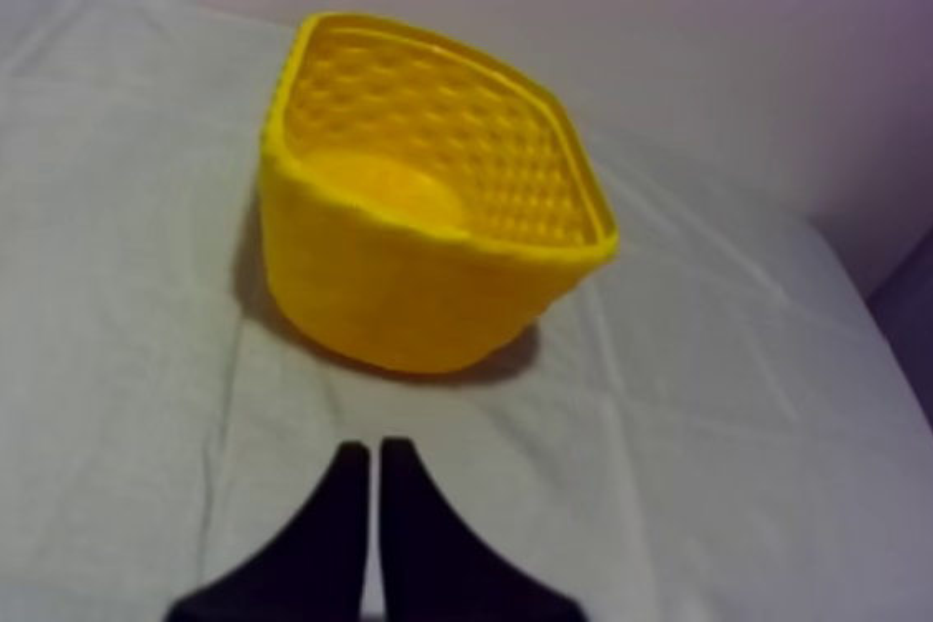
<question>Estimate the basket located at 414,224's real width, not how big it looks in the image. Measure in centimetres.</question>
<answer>It measures about 15.4 cm.</answer>
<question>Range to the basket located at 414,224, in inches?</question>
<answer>9.4 in from the camera.</answer>
